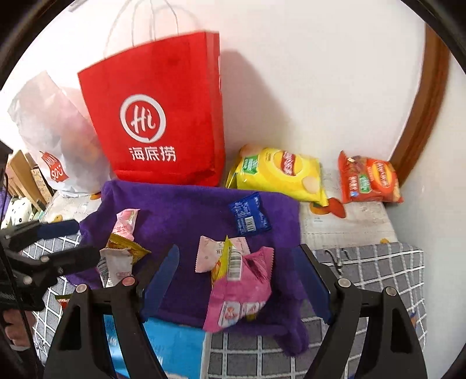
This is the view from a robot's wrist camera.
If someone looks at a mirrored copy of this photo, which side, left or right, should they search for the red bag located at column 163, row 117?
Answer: Right
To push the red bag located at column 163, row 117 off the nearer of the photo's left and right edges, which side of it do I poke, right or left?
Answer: Right
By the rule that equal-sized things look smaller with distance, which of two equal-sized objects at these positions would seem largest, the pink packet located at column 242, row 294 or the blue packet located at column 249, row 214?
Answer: The pink packet
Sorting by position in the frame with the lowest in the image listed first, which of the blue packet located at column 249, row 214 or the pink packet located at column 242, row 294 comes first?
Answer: The pink packet
